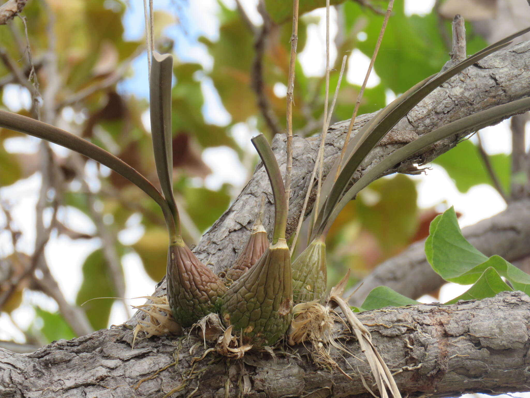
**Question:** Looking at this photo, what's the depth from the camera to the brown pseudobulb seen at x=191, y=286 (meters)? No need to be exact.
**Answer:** 0.24

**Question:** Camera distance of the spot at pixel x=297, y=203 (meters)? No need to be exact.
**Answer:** 0.31

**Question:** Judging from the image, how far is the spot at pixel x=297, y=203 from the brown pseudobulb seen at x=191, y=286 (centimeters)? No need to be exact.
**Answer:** 9

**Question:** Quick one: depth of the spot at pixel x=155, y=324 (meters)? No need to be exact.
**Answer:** 0.25

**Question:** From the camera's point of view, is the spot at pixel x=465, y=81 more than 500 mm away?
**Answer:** no

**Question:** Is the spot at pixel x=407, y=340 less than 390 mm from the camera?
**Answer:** yes

